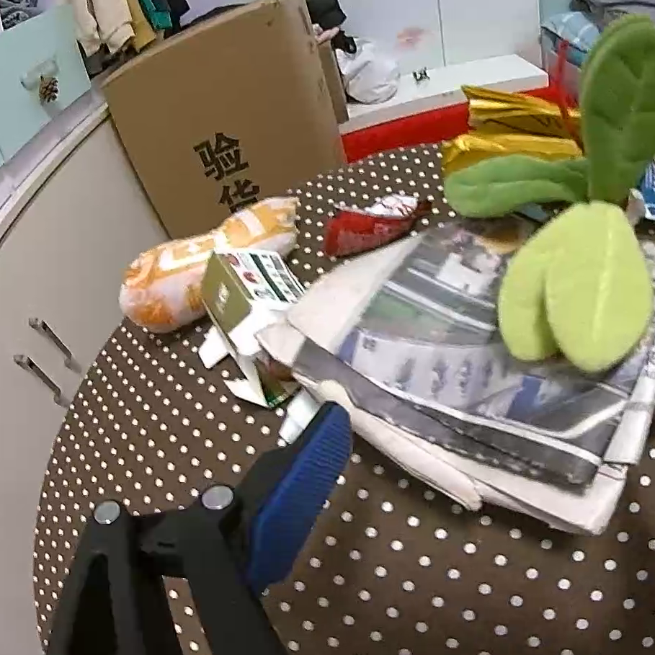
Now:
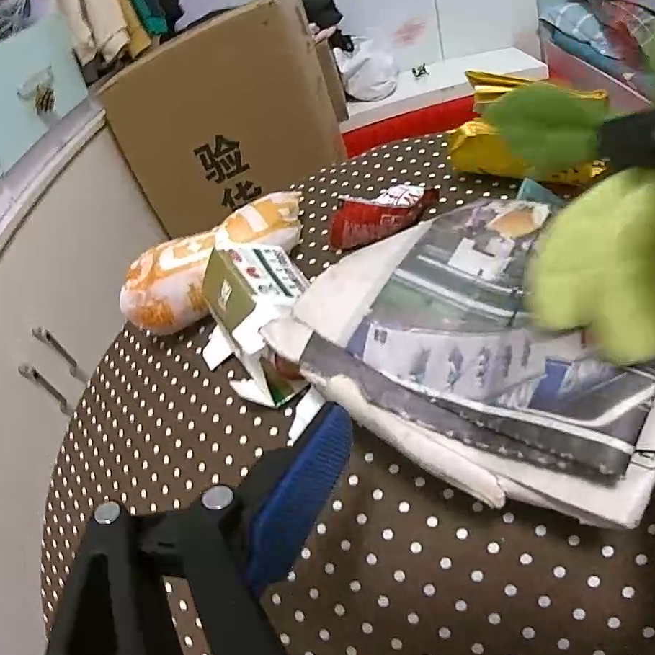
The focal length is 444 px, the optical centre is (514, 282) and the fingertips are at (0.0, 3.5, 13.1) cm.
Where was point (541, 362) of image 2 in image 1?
[519, 375]
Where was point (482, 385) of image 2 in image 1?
[464, 395]
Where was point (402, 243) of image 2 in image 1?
[393, 256]
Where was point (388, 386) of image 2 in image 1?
[376, 392]
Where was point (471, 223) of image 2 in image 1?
[459, 239]
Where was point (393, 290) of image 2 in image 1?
[383, 301]
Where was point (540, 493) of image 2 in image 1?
[514, 498]
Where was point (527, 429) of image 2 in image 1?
[503, 438]
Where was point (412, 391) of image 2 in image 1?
[398, 398]
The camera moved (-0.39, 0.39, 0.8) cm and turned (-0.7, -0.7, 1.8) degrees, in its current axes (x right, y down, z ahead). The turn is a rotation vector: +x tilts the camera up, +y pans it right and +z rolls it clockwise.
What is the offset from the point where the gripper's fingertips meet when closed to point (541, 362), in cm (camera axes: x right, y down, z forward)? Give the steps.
Match in image 1: (519, 375)
Lens distortion: small
Without the rotation = (519, 375) rotated by (0.7, 0.7, -1.8) degrees = (527, 369)
Disparity in x = 527 - 541 = -14 px
Pixels from centre = 527 - 514 = 13 px
Depth = (focal length * move right - pixels from centre * move ahead) / disparity = (444 * (-0.39) - 13 * 0.8) / (-14) = (-173.16 - 10.4) / (-14) = -183.56 / (-14) = 13.1 cm
Right of the camera = (x - centre x) * depth / focal length = (541 - 514) * 13.1 / 444 = 0.8 cm
Down from the camera = (y - centre y) * depth / focal length = (362 - 282) * 13.1 / 444 = 2.4 cm
From the fingertips = (right, down, depth) - fingertips = (0.8, 2.4, 13.1) - (0.0, 3.5, 13.1) = (0.8, -1.1, 0.0) cm
Is that point where the fingertips would close? maybe
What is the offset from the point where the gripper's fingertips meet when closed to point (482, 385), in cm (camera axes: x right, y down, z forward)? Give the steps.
Match in image 1: (464, 395)
Lens distortion: small
Without the rotation = (464, 395) rotated by (0.7, 0.7, -1.8) degrees = (473, 391)
Disparity in x = 473 - 482 = -9 px, too small to triangulate
Depth: about 13.1 cm
Right of the camera = (x - centre x) * depth / focal length = (482 - 514) * 13.1 / 444 = -0.9 cm
Down from the camera = (y - centre y) * depth / focal length = (385 - 282) * 13.1 / 444 = 3.0 cm
From the fingertips = (right, down, depth) - fingertips = (-0.9, 3.0, 13.1) - (0.0, 3.5, 13.1) = (-0.9, -0.5, 0.0) cm
Is that point where the fingertips would close? yes
